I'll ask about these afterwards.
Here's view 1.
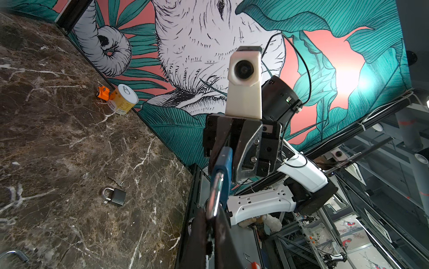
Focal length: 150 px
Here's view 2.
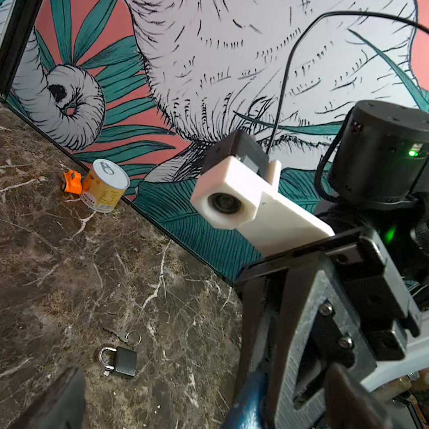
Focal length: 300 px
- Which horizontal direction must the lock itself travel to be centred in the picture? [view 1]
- Right
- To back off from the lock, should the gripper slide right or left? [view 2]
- Right
